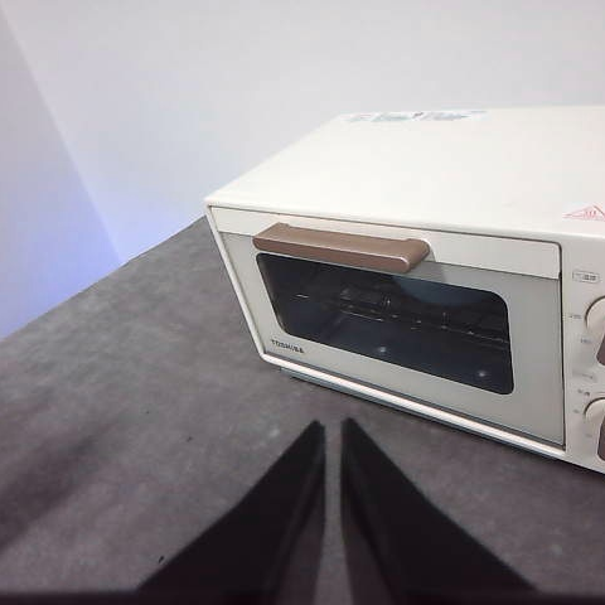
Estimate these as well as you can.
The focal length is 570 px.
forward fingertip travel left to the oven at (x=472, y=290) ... 9.1 inches
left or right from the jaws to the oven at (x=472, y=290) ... Right
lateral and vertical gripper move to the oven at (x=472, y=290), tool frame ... 3.5 inches right, 2.0 inches down
